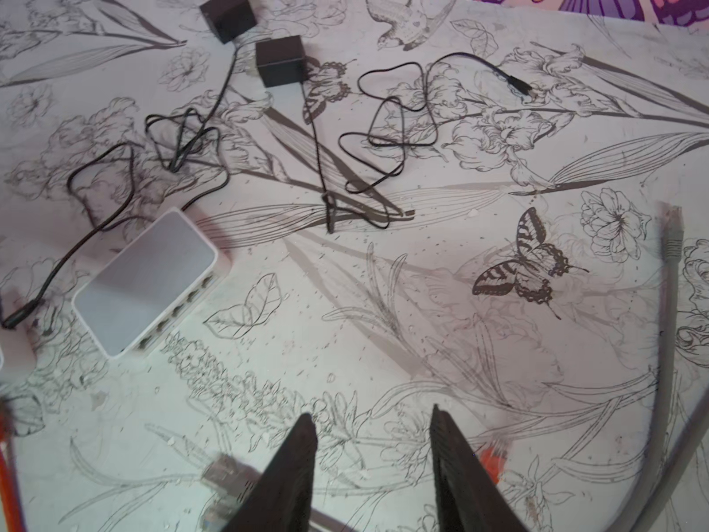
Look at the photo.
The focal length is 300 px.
In a 180-degree rotated copy of this photo, is the gripper to the right of the orange plug?
A: yes
B: no
A: yes
If the gripper needs to retreat from the orange plug, does it go left or right from the camera's viewpoint?
A: left
B: right
A: left
A card covers exactly one half of the image, right or left. Which half must it be if the switch is hidden?
A: left
B: right
A: left
